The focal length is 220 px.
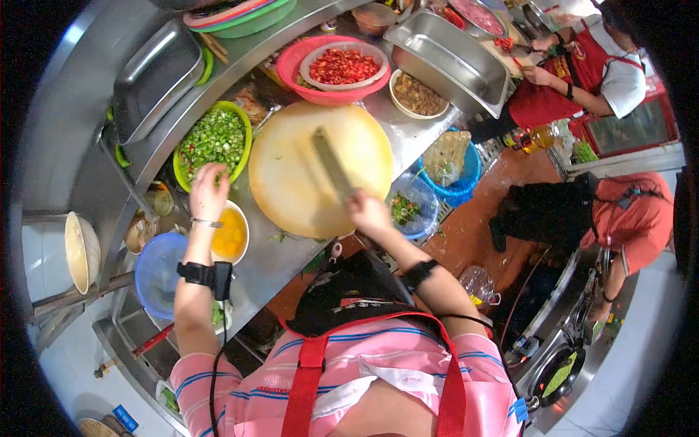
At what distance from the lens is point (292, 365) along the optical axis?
20.5cm

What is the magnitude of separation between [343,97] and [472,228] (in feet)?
4.38

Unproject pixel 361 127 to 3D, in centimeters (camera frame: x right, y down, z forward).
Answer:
(2.7, -23.5, 52.2)

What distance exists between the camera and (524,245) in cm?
132.0

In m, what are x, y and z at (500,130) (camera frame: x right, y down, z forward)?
(1.122, -0.692, 1.305)

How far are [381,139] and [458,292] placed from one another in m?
0.39

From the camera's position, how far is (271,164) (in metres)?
0.52

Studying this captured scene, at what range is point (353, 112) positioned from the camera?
0.53 m

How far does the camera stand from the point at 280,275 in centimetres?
56.2

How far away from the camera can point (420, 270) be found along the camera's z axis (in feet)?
1.24

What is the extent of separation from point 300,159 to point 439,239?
1.14 metres

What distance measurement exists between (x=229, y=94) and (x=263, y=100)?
0.13m

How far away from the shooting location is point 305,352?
0.722 ft

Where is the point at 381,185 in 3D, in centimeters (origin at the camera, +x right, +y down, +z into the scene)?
(7.2, -8.7, 52.4)

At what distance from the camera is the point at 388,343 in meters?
0.24

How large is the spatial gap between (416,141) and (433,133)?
6.5cm

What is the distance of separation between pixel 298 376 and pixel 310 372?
0.046 feet

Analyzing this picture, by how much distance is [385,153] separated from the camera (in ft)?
1.75
